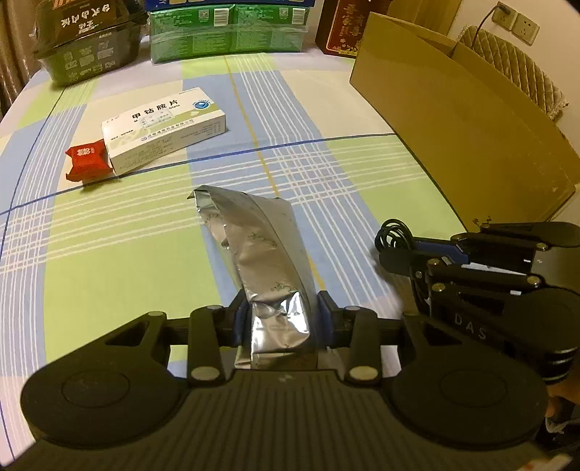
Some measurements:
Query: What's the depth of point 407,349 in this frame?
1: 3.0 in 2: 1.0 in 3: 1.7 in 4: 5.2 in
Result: 1
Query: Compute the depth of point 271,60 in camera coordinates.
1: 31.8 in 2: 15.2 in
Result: 2
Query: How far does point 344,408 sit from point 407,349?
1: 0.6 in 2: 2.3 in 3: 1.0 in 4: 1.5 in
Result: 4
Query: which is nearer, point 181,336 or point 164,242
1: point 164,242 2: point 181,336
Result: 2
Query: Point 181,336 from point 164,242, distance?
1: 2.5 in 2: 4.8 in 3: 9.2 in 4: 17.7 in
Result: 2
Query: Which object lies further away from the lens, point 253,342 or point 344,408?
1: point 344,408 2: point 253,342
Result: 2
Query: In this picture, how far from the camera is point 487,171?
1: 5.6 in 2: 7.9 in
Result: 2
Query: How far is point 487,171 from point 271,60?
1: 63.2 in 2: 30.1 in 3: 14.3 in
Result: 3
